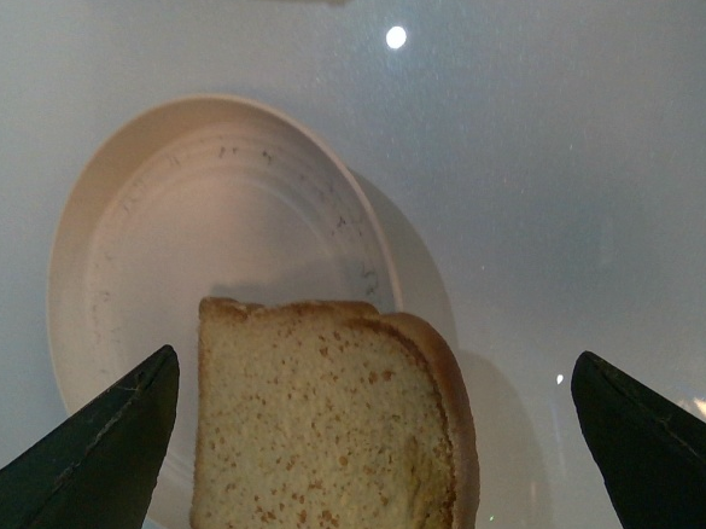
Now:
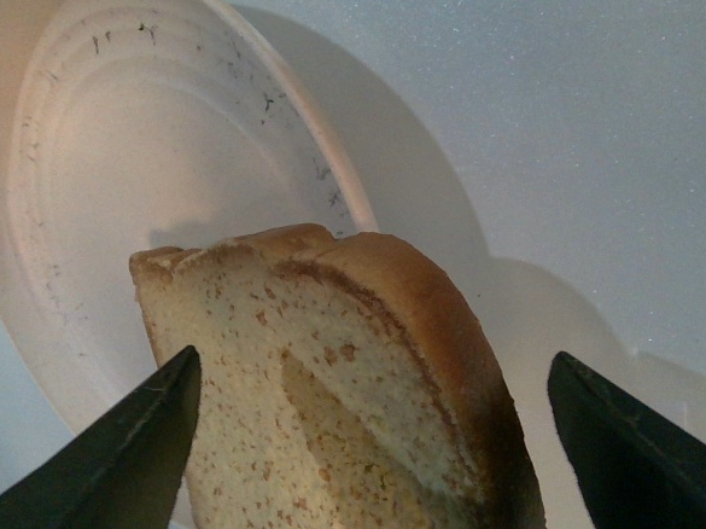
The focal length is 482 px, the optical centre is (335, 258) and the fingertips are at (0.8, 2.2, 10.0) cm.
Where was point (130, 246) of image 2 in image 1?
[189, 291]
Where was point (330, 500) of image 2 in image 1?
[343, 478]
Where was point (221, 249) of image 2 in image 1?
[304, 305]
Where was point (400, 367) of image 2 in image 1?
[420, 384]
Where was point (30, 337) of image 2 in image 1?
[65, 346]
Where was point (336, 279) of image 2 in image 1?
[391, 332]
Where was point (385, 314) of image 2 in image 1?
[418, 354]
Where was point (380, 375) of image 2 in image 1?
[406, 389]
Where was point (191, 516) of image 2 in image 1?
[188, 515]
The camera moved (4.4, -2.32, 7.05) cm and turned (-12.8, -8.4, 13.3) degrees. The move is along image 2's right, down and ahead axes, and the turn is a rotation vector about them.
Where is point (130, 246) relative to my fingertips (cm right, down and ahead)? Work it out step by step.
Match in image 1: (189, 291)
Lens distortion: small
Without the rotation = (189, 291) rotated by (12.8, 8.4, -13.3) degrees = (261, 208)
Shift in x = 261 - 130 = 131 px
Pixels from centre = 261 - 335 = -74 px
Depth = (focal length · move right - pixels from centre · move ahead) / shift = (482 · 4.4 - (-74) · 7.05) / 131 = (2120.8 - (-521.7)) / 131 = 2642.5 / 131 = 20.2 cm
Right of the camera = (x - centre x) · depth / focal length = (130 - 335) · 20.2 / 482 = -8.6 cm
Down from the camera = (y - centre y) · depth / focal length = (246 - 258) · 20.2 / 482 = -0.5 cm
Offset = (right, down, depth) - fingertips = (-8.6, -0.5, 20.2) - (0.8, 2.2, 10.0) = (-9.4, -2.7, 10.2) cm
Is that point where the fingertips would close? no
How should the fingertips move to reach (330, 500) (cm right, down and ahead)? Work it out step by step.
Match in image 1: (343, 478)
Lens distortion: small
Without the rotation = (343, 478) rotated by (12.8, 8.4, -13.3) degrees = (447, 347)
Shift in y = 347 - 500 = -153 px
Pixels from centre = 347 - 258 = 89 px
Depth = (focal length · move down - pixels from centre · move ahead) / shift = (482 · (-2.32) - 89 · 7.05) / (-153) = (-1118.24 - 627.45) / (-153) = -1745.69 / (-153) = 11.4 cm
Right of the camera = (x - centre x) · depth / focal length = (330 - 335) · 11.4 / 482 = -0.1 cm
Down from the camera = (y - centre y) · depth / focal length = (500 - 258) · 11.4 / 482 = 5.7 cm
Offset = (right, down, depth) - fingertips = (-0.1, 5.7, 11.4) - (0.8, 2.2, 10.0) = (-0.9, 3.5, 1.4) cm
Is that point where the fingertips would close? no
